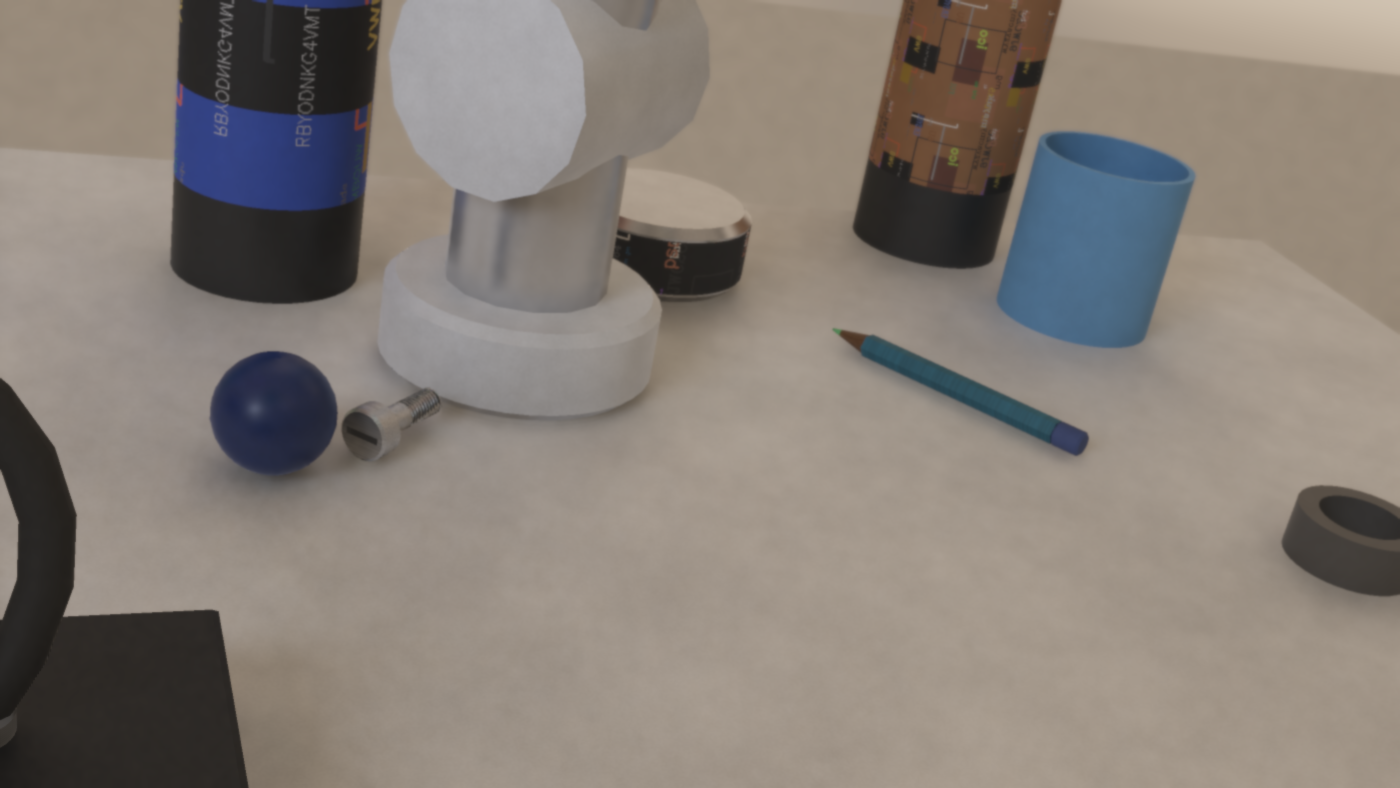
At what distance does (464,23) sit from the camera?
0.562m

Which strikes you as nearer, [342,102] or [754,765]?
[754,765]

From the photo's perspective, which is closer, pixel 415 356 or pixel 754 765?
pixel 754 765

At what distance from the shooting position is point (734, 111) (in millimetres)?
4011

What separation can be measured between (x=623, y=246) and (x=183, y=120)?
7.45 inches

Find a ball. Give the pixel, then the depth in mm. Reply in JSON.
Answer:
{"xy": [273, 413], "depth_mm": 518}

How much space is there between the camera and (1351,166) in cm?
459.5

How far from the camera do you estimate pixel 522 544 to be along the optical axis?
530 millimetres

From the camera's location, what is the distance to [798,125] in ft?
13.113

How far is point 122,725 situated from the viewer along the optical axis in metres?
0.370

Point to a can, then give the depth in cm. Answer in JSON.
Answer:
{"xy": [681, 235], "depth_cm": 72.0}

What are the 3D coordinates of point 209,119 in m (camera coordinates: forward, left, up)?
(0.632, 0.187, 0.105)

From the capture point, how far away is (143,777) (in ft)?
1.169

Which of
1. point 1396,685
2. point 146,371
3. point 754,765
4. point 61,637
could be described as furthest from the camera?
point 146,371

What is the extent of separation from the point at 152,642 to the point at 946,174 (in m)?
0.518

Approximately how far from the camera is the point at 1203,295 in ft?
2.858

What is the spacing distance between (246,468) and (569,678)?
5.40 inches

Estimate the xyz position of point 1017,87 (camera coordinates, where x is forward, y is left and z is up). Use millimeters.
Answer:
(806, -154, 149)

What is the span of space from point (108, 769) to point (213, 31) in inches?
13.50
